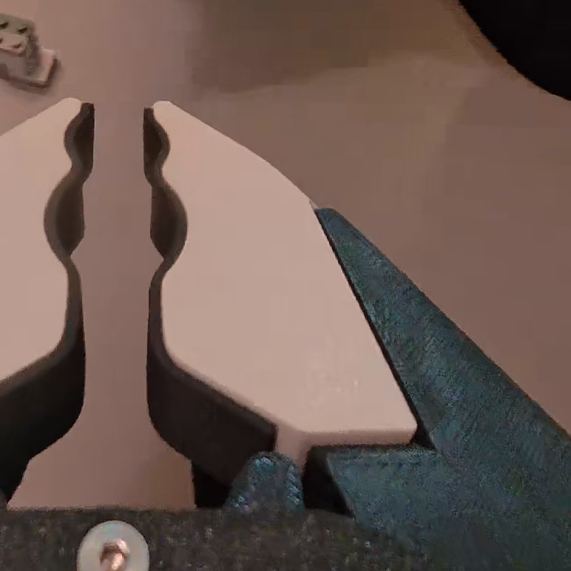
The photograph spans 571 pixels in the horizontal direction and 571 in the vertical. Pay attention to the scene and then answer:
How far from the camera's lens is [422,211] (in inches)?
10.61

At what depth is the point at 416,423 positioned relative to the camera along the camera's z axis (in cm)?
7.5

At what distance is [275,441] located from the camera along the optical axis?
0.070m

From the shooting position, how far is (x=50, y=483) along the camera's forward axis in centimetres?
20.8

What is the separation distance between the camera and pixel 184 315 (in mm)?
78

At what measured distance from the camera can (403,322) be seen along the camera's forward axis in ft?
0.281

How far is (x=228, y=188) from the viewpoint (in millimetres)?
98
